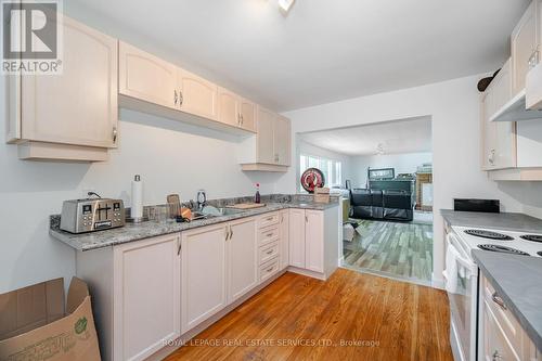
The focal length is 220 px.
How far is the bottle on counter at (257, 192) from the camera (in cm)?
310.9
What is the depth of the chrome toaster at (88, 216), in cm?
136.8
